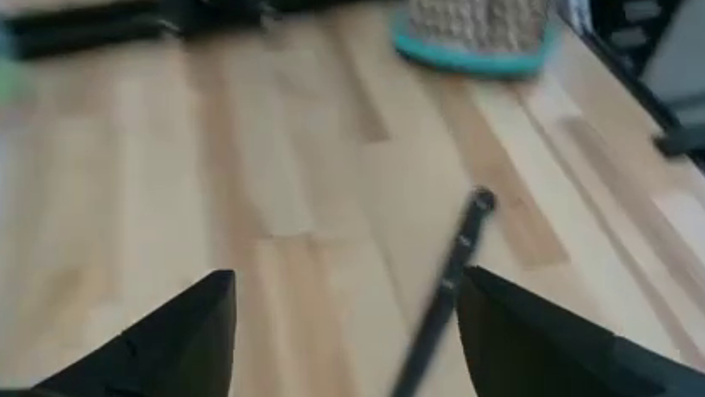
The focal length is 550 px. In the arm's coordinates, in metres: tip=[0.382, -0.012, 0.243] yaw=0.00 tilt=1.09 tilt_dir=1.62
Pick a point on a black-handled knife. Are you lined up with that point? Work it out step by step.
Black-handled knife: pixel (482, 200)
Where the gripper would land if lowered straight down: below the image
Offset right in the image: about 0.111 m
Offset up in the image: about 0.235 m
Image right, in the arm's axes = (cos(yaw), sin(yaw)) = (cos(0.00), sin(0.00)) = (1.000, 0.000)
Image up, in the arm's axes = (-sin(yaw), cos(yaw)) = (0.000, 1.000)
Move = offset right * image right + offset up * image up = 0.111 * (1.000, 0.000) + 0.235 * (0.000, 1.000) = (0.111, 0.235) m
Goal = tip + move = (0.382, -0.012) + (0.111, 0.235) = (0.493, 0.223) m
Length of the move = sqrt(0.111^2 + 0.235^2) = 0.260 m
Lined up (within 0.02 m)? 0.260 >= 0.02, so no
